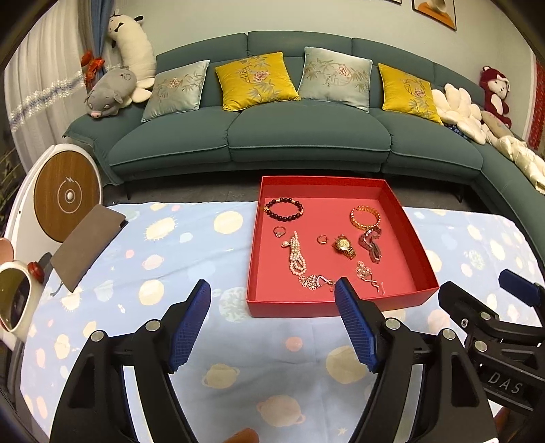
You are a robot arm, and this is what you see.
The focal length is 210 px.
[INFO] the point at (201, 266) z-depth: 29.8 centimetres.
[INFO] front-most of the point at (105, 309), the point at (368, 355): The point at (368, 355).
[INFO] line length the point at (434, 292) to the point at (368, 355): 21.9 centimetres.
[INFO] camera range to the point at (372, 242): 30.9 centimetres.
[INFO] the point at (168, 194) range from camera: 111.4 centimetres.
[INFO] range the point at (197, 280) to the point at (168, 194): 101.2 centimetres.
